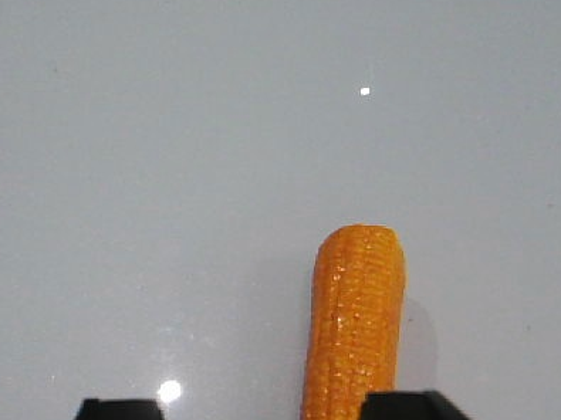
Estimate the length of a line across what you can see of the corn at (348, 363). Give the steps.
Actual size ≈ 3.8 cm
Endpoints: (307, 360), (395, 368)
Size in the image = sqrt((395 - 307)^2 + (368 - 360)^2) = 88 px
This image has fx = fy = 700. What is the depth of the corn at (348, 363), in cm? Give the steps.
Depth = focal length * actual size / size in the image = 700 * 3.8 / 88 = 30.2 cm
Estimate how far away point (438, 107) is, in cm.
46.0
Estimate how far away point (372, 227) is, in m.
0.345
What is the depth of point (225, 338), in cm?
36.4
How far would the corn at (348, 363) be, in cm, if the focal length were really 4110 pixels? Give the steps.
Depth = focal length * actual size / size in the image = 4110 * 3.8 / 88 = 177.5 cm
